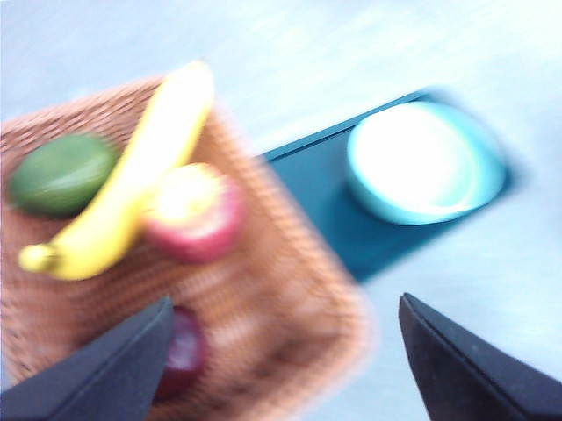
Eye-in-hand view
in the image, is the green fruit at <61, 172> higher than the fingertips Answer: yes
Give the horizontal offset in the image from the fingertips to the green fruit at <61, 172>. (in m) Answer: 0.171 m left
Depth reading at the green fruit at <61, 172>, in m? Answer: 0.301 m
